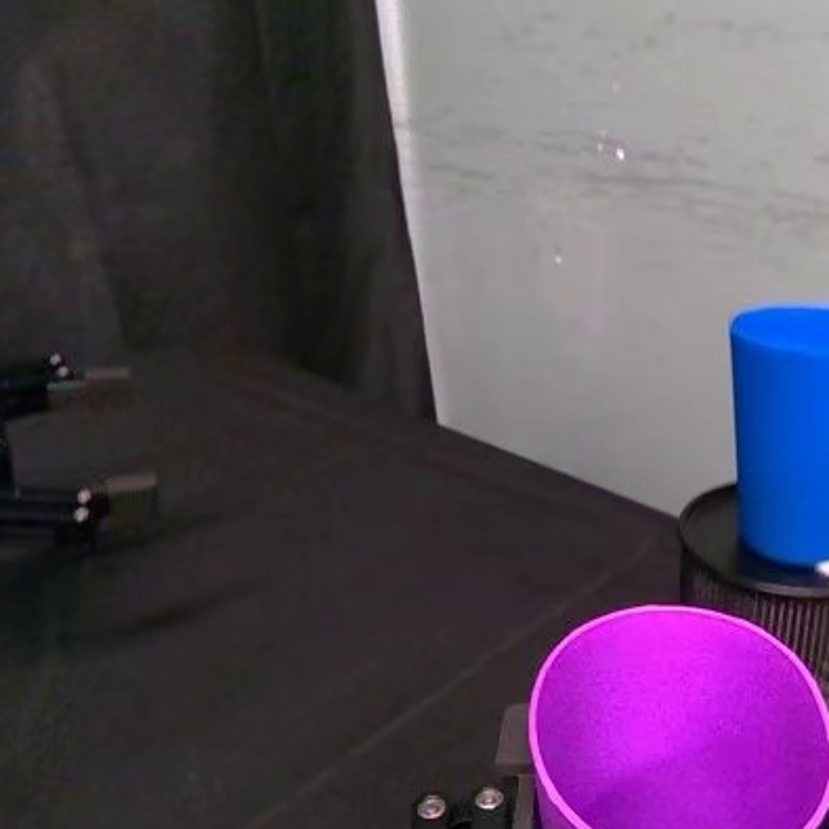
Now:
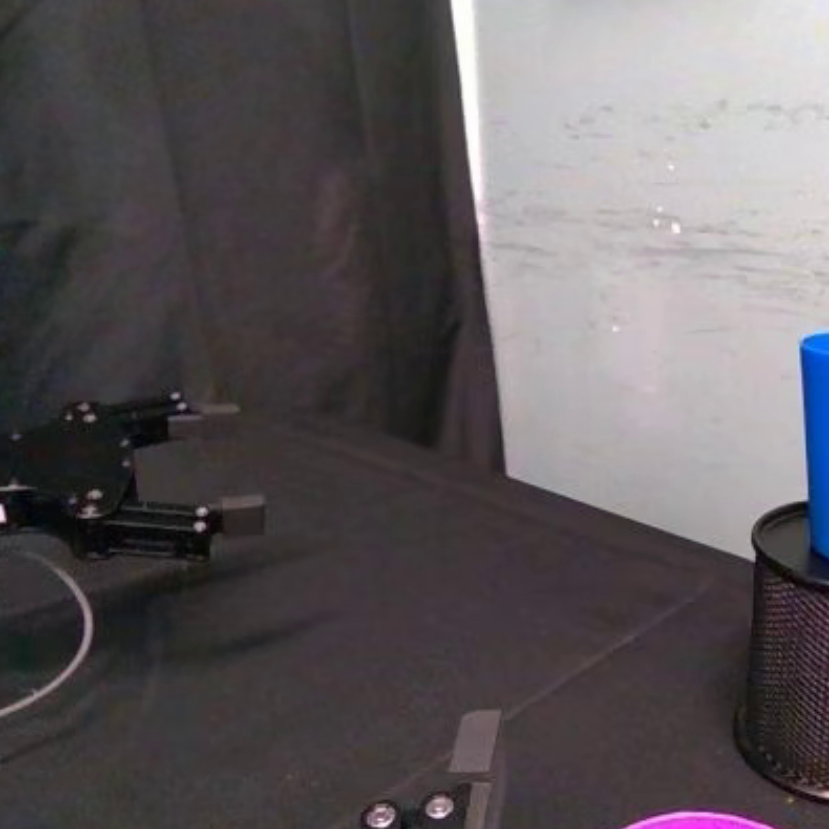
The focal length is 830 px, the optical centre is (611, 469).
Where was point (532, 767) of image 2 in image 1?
[451, 760]
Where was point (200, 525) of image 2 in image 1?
[82, 513]
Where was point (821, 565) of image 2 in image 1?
[750, 561]
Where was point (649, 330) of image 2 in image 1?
[593, 263]
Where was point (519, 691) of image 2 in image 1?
[441, 673]
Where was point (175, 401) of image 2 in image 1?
[55, 366]
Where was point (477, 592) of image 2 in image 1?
[402, 559]
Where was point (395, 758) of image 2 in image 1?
[307, 754]
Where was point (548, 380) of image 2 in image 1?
[489, 312]
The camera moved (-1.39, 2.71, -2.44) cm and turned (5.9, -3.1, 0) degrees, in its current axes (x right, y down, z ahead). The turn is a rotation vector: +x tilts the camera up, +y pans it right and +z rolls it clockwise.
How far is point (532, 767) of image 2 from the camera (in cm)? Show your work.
In image 1: (451, 760)
Lens distortion: small
Without the rotation = (451, 760) rotated by (-5.9, 3.1, 0) degrees = (491, 857)
Disparity in y = 857 - 767 = 90 px
Pixels from centre = 857 - 469 = 388 px
Depth = (focal length × move down - pixels from centre × move ahead) / disparity = (830 × 2.71 - 388 × (-2.44)) / 90 = (2249.3 - (-946.72)) / 90 = 3196.02 / 90 = 35.5 cm
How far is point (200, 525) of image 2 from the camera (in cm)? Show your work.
In image 1: (82, 513)
Lens distortion: small
Without the rotation = (82, 513) rotated by (-5.9, 3.1, 0) degrees = (138, 597)
Disparity in y = 597 - 525 = 72 px
Pixels from centre = 597 - 469 = 128 px
Depth = (focal length × move down - pixels from centre × move ahead) / disparity = (830 × 2.71 - 128 × (-2.44)) / 72 = (2249.3 - (-312.32)) / 72 = 2561.62 / 72 = 35.6 cm
